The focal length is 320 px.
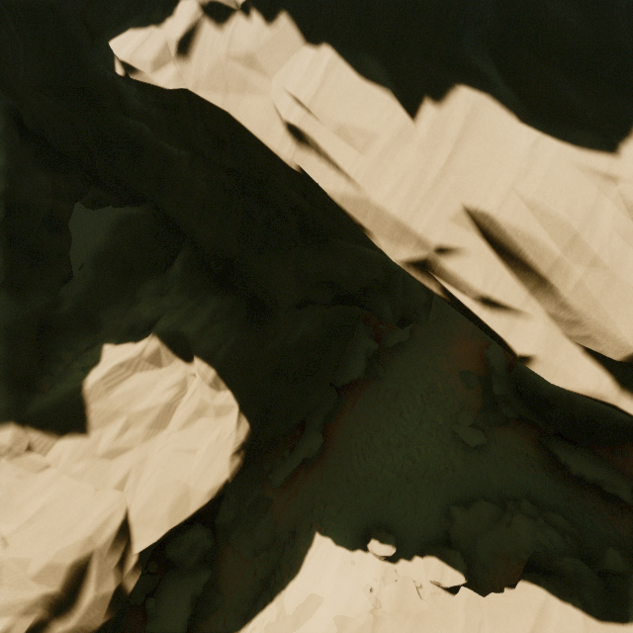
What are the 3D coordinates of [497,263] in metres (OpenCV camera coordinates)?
(3.46, -1.01, 6.03)

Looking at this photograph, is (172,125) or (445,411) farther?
(445,411)

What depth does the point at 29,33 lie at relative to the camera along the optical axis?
28.9 ft

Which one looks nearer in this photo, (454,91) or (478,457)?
(454,91)

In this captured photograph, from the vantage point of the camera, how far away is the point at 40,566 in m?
8.23

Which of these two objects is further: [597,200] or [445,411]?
[445,411]

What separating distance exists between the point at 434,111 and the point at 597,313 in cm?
476

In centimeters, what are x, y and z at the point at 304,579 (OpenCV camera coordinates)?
(-51, 1089, 1312)

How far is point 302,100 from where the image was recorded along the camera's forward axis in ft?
22.3

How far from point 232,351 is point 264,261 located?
12.2ft

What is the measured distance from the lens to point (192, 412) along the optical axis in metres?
11.5

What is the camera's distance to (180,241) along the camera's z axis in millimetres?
13023

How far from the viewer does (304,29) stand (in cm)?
700

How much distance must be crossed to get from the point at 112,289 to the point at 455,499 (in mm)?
18495

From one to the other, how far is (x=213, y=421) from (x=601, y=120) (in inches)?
518

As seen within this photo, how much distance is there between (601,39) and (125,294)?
579 inches

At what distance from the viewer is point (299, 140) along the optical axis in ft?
23.3

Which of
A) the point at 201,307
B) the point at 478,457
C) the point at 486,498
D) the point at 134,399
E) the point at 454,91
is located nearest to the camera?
the point at 454,91

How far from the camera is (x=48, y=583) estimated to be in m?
8.25

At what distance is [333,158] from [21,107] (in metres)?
11.9

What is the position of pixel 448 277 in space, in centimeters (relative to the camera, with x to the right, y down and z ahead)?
(257, -76, 616)

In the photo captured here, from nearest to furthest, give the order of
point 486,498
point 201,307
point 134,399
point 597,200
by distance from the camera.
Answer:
1. point 597,200
2. point 134,399
3. point 201,307
4. point 486,498

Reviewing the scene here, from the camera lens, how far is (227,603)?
12422 millimetres
